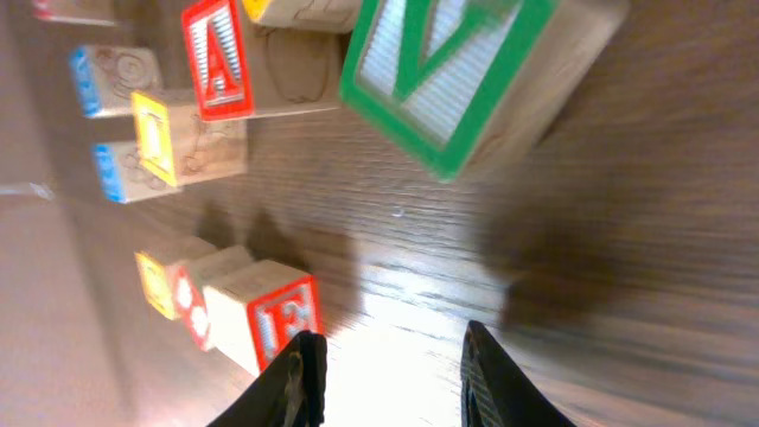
On a slide of this picture viewed from its reverse side, which way from the green-bordered cube at (x=465, y=71) is the yellow-faced cube at (x=193, y=150), right or left?
Answer: right
Wedging a spacer between the red-faced cube at (x=262, y=301) and the green-bordered cube at (x=465, y=71), should it be placed just right or left of the green-bordered cube at (x=465, y=71) in the image?
Answer: left
If a depth map placed the red-faced cube at (x=262, y=301) at the distance where the green-bordered cube at (x=465, y=71) really is, would the mapped distance for the red-faced cube at (x=262, y=301) be too high or too low?
Answer: too low
With one ping from a sonar on the camera, would it pick up the echo off the yellow-faced cube at (x=193, y=150) before the one off the green-bordered cube at (x=465, y=71)?
Answer: no
